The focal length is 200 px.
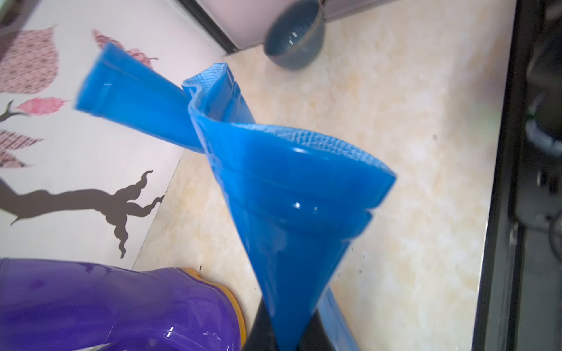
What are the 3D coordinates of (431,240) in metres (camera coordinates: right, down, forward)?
(0.167, 0.074, 0.220)

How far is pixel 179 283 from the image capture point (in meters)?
0.348

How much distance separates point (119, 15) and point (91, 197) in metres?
0.475

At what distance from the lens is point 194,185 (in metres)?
0.529

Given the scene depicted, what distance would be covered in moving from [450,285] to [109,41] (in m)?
0.844

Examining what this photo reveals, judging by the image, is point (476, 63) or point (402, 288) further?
point (476, 63)

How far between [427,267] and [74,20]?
0.844 meters

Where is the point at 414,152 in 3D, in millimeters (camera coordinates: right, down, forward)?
(173, -22, 259)

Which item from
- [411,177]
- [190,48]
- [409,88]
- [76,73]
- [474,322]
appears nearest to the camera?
[474,322]

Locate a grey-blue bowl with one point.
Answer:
(294, 45)

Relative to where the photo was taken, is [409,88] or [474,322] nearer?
[474,322]

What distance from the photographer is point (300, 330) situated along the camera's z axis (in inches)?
2.56

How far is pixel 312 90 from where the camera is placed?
40.1 cm

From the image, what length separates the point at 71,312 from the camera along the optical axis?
22.4cm

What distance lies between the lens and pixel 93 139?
0.528 m

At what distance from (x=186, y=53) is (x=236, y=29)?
0.189 m

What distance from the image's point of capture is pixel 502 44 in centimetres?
24.3

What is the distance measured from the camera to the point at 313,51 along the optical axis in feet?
1.323
